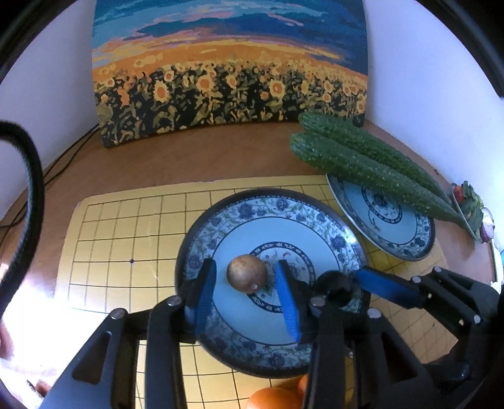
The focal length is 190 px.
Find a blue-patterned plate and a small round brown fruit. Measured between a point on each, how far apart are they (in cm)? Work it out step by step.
Blue-patterned plate: pixel (273, 225), depth: about 16.2 cm
Small round brown fruit: pixel (247, 273), depth: about 11.3 cm
Offset in the image plane: about 3.5 cm
Depth offset = 16.2 - 11.3 = 4.9 cm
Total distance = sqrt(offset in the image plane^2 + depth offset^2) = sqrt(3.5^2 + 4.9^2) = 6.0 cm
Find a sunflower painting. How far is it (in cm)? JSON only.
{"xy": [174, 64], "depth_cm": 19.1}
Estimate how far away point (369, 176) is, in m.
0.156
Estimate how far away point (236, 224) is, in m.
0.158
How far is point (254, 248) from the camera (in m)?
0.149
